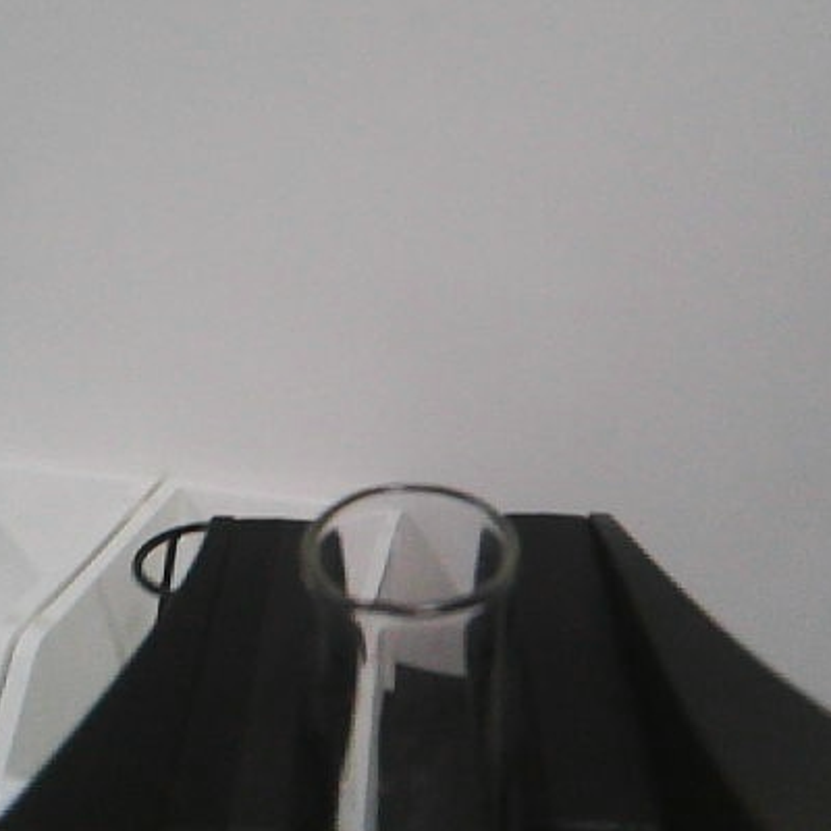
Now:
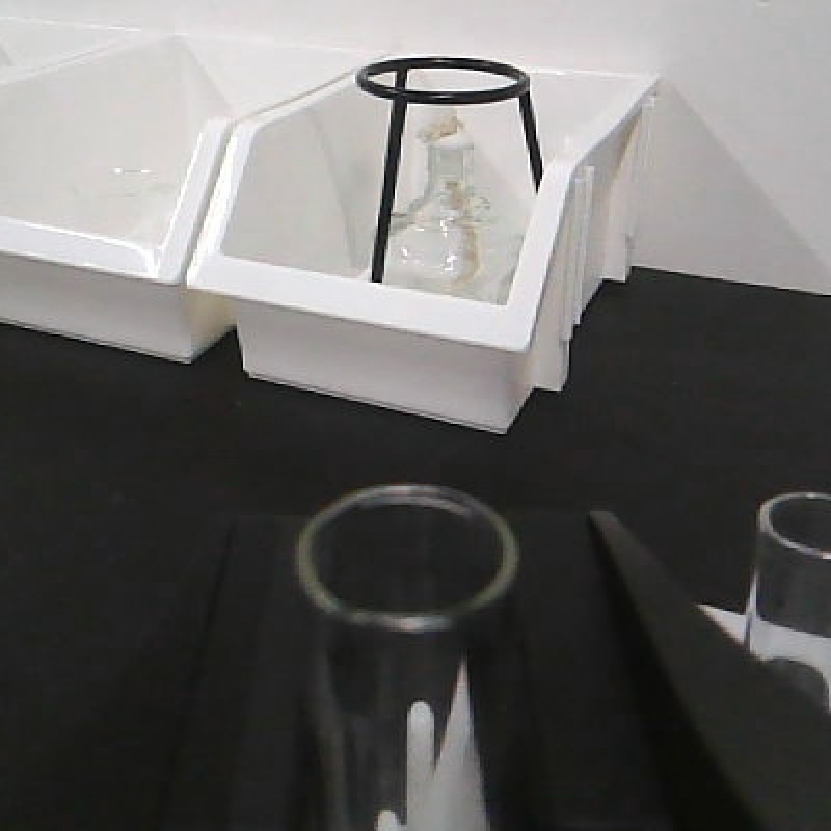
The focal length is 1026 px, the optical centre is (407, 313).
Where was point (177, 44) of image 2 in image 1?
out of view
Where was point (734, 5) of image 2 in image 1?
[454, 459]
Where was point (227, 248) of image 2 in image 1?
[11, 771]
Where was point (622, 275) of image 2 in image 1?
hidden
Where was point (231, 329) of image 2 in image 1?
hidden
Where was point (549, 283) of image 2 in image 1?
hidden
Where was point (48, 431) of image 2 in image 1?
out of view
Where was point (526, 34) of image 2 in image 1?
[284, 472]
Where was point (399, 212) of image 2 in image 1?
hidden
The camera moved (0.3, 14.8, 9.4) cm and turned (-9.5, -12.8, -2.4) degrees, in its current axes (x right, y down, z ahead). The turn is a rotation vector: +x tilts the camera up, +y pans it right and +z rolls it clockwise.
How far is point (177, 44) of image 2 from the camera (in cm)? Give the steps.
Same point in image 1: out of view, so can't triangulate
Depth by eye ≈ 64.6 cm
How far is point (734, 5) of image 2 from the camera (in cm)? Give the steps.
Same point in image 1: (454, 459)
Lens distortion: small
With the camera's turn undone = (454, 459) rotated by (9.5, 12.8, 2.4) degrees = (686, 296)
Disparity in y = 296 - 5 = 291 px
Pixels from centre = 296 - 313 = -17 px
Depth = (focal length · move down - pixels from centre · move ahead) / disparity = (1026 · 14.8 - (-17) · 9.4) / 291 = (15184.8 - (-159.8)) / 291 = 15344.6 / 291 = 52.7 cm
